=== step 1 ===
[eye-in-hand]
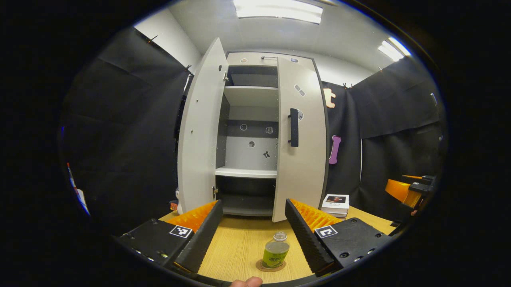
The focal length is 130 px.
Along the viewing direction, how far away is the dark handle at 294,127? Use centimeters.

39 centimetres.

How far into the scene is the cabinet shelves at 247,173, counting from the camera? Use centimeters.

49 centimetres.

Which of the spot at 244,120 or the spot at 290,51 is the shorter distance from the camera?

The spot at 244,120.

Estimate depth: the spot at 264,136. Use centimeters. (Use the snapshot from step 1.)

75 centimetres.

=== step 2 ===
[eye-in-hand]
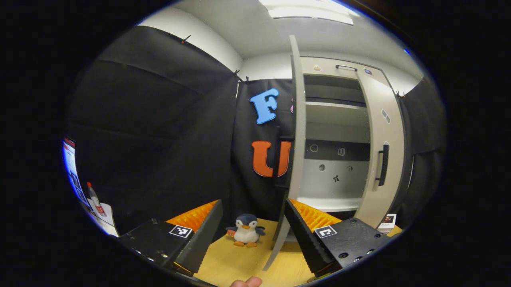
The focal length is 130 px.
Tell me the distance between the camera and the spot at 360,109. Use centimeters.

36 centimetres.

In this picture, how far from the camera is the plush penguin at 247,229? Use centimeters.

46 centimetres.

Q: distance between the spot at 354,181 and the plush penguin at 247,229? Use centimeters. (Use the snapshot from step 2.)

62 centimetres.

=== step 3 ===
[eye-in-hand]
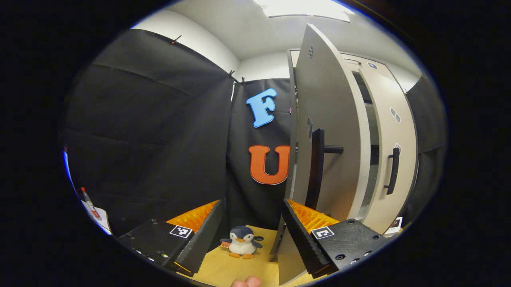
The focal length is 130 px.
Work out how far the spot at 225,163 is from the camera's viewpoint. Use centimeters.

88 centimetres.

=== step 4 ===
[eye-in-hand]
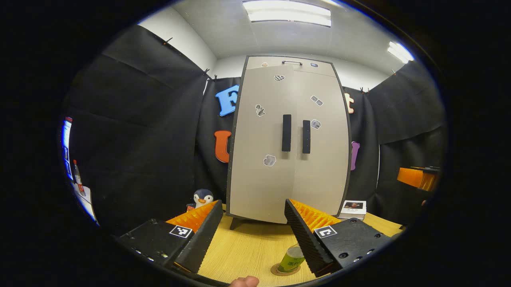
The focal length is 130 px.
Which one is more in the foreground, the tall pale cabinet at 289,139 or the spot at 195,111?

The tall pale cabinet at 289,139.

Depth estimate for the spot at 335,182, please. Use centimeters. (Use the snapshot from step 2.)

55 centimetres.

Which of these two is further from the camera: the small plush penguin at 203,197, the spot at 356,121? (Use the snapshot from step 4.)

The spot at 356,121.

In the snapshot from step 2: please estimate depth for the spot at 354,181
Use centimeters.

52 centimetres.

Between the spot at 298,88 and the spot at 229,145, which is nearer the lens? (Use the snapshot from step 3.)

The spot at 298,88.

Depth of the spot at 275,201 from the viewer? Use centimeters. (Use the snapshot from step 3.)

80 centimetres.

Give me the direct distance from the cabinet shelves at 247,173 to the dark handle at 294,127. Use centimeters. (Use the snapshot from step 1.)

26 centimetres.

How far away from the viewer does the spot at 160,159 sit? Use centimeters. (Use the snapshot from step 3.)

51 centimetres.

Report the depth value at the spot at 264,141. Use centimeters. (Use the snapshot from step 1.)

75 centimetres.

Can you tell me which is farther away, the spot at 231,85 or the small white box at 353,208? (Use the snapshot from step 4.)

The spot at 231,85.

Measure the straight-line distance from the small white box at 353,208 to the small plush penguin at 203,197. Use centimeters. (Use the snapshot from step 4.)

80 centimetres.

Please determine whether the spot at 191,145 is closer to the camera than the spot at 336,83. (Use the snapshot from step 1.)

Yes.

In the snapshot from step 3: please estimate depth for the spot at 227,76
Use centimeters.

91 centimetres.

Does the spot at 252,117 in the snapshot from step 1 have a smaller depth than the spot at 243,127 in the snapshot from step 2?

Yes.

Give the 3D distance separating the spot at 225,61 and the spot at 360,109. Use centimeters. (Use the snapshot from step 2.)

166 centimetres.

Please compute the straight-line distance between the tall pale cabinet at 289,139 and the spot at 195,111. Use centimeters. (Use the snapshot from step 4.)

90 centimetres.

